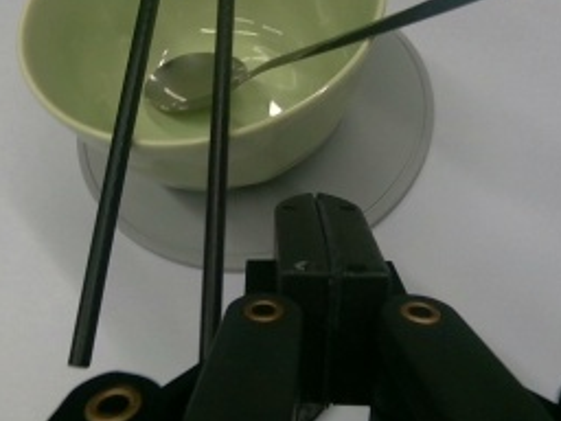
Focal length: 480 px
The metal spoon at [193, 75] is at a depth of 20.2cm.
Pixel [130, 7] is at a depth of 19.5cm.
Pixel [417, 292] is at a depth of 17.6cm.
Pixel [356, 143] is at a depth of 20.1cm.
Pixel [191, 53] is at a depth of 21.1cm.
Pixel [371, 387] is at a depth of 7.6cm.
